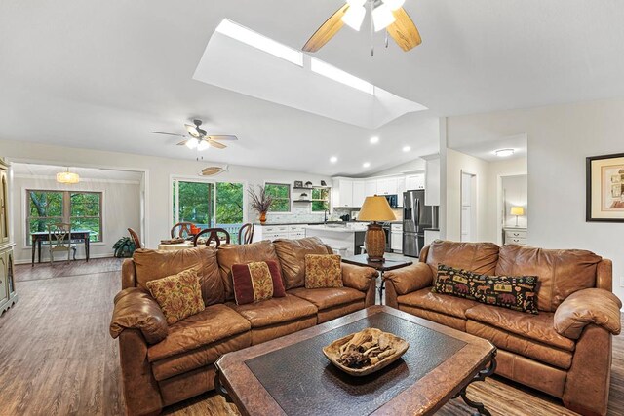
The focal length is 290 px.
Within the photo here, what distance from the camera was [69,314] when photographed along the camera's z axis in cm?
350

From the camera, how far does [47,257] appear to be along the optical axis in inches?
274

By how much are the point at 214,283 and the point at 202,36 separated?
7.44 feet

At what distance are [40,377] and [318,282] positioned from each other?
2.28m

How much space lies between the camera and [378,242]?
11.3 ft

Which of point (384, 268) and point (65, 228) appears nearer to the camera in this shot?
point (384, 268)

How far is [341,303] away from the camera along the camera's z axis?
8.79 ft

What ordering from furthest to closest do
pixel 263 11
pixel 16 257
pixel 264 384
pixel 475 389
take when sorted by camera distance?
pixel 16 257 → pixel 263 11 → pixel 475 389 → pixel 264 384

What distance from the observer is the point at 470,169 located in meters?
5.50

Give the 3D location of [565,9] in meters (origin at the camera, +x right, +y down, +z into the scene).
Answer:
(1.87, -1.47, 2.16)

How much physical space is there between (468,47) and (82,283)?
6419mm

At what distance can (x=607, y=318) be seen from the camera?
5.50 ft

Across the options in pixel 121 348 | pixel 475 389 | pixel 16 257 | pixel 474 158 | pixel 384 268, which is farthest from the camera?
pixel 16 257

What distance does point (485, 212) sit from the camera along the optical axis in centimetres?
639

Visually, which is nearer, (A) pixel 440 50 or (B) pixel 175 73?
(A) pixel 440 50

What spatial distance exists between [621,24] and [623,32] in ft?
0.37

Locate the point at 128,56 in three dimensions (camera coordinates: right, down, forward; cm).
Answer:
(-184, -152, 291)

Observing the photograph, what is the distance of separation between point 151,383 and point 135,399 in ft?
0.37

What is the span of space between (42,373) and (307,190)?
23.0ft

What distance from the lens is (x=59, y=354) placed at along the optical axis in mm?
2525

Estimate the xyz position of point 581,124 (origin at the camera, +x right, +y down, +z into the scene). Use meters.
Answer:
(3.22, -1.00, 3.48)

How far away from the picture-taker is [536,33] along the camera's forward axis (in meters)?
2.41

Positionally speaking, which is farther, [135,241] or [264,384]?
[135,241]
